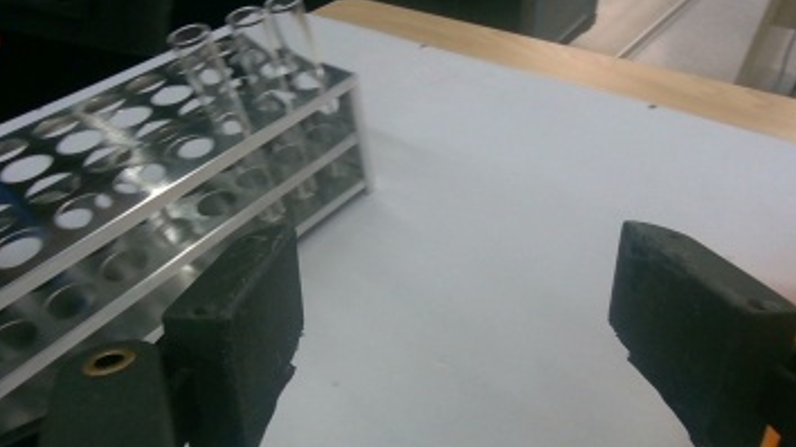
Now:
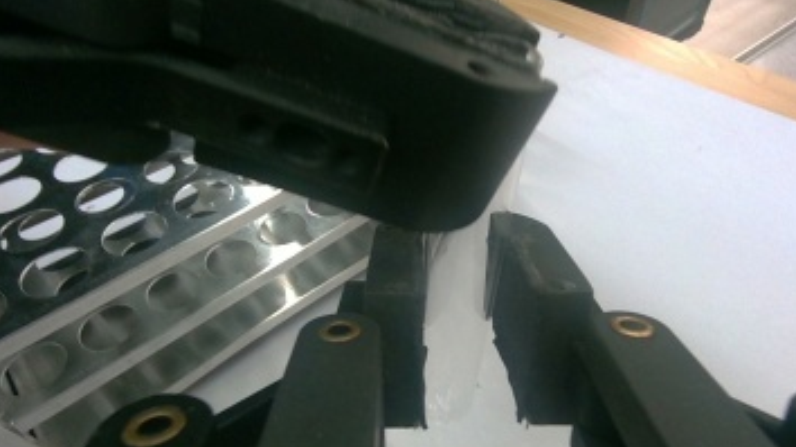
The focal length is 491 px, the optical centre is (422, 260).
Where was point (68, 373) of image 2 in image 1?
out of view
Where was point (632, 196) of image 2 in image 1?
[484, 186]
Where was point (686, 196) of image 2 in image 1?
[532, 179]
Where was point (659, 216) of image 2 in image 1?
[507, 201]
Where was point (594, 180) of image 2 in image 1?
[450, 176]
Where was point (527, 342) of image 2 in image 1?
on the gripper
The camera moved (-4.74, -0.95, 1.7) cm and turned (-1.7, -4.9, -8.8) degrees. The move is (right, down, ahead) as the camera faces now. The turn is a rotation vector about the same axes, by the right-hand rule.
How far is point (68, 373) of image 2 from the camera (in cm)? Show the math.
Same point in image 1: out of view, so can't triangulate
Depth by eye ≈ 15.4 cm
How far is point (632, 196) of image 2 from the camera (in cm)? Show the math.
Same point in image 1: (484, 186)
Lens distortion: small
With the camera's turn undone = (484, 186) rotated by (1.7, 4.9, 8.8) degrees = (539, 184)
Parallax in x = 539 − 632 = -93 px
Pixels from centre = 539 − 422 = 117 px
Depth = (focal length × move right − pixels from centre × move ahead) ÷ parallax = (491 × (-4.74) − 117 × 1.7) ÷ (-93) = (-2327.34 − 198.9) ÷ (-93) = -2526.24 ÷ (-93) = 27.2 cm
